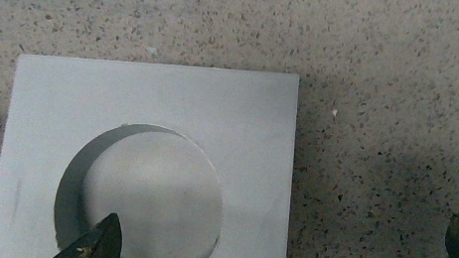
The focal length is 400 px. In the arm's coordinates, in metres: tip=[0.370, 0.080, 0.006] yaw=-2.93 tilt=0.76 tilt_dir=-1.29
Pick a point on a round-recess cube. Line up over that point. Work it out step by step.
Round-recess cube: pixel (243, 142)
Where the gripper would land: (274, 224)
Error right in the picture: about -0.009 m
Error up in the picture: about 0.023 m
Picture right, in the arm's axes = (cos(yaw), sin(yaw)) = (cos(-2.93), sin(-2.93)) = (-0.978, -0.210)
Picture up, in the arm's axes = (-sin(yaw), cos(yaw)) = (0.210, -0.978)
Move = error right * picture right + error up * picture up = -0.009 * (-0.978, -0.210) + 0.023 * (0.210, -0.978) = (0.014, -0.021) m
Goal = tip + move = (0.370, 0.080) + (0.014, -0.021) = (0.384, 0.059) m
Length of the move = sqrt(0.014^2 + (-0.021)^2) = 0.025 m
Already lined up (within 0.02 m)? 0.025 >= 0.02, so no
